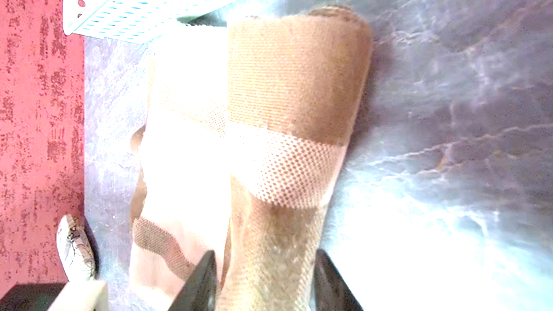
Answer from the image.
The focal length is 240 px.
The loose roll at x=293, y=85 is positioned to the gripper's right.
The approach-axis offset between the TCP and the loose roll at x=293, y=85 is 44 mm.
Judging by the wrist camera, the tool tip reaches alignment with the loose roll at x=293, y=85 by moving up.
